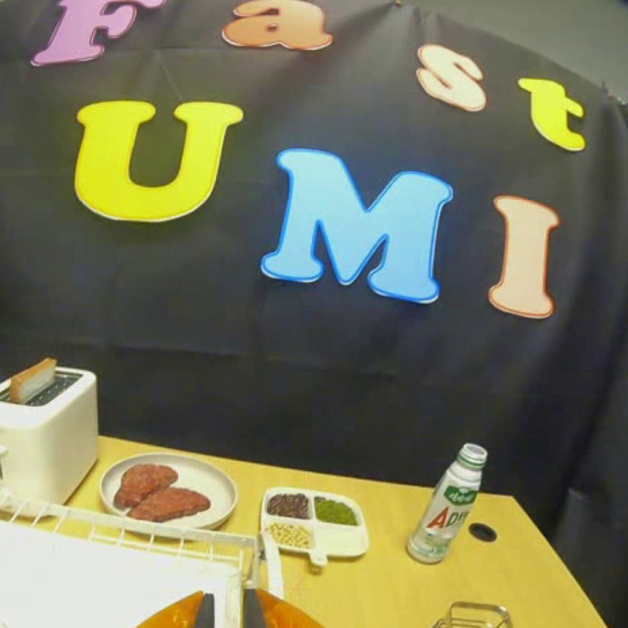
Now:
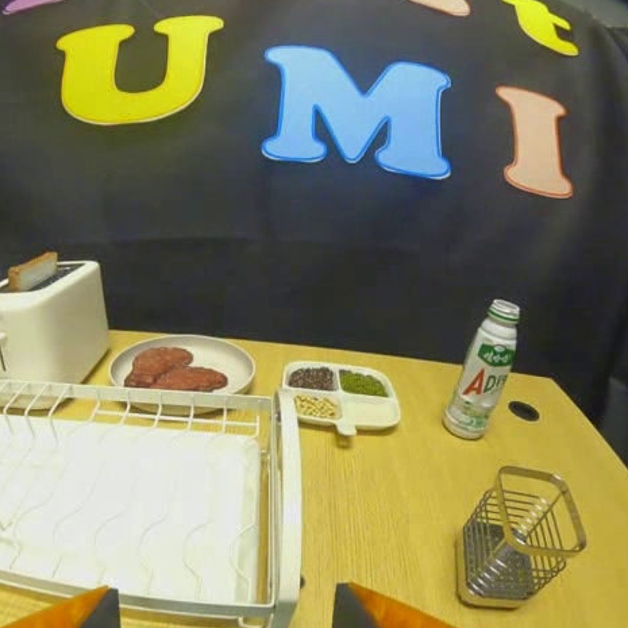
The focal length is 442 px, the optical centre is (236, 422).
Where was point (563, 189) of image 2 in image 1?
[543, 309]
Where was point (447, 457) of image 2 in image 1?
[408, 582]
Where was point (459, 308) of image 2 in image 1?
[431, 432]
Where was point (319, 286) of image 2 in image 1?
[299, 404]
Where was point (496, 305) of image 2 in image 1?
[465, 450]
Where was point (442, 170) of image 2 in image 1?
[429, 294]
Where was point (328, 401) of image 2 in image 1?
[303, 530]
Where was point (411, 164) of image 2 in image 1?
[401, 287]
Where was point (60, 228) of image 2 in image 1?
[58, 323]
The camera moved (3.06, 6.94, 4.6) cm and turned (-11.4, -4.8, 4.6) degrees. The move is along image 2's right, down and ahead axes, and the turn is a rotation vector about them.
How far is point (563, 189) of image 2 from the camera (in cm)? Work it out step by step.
In image 1: (543, 309)
Lens distortion: too large to triangulate
Depth by eye ~ 60.1 cm
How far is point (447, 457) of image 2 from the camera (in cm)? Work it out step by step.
In image 1: (408, 582)
Lens distortion: too large to triangulate
Depth by eye ~ 48.1 cm
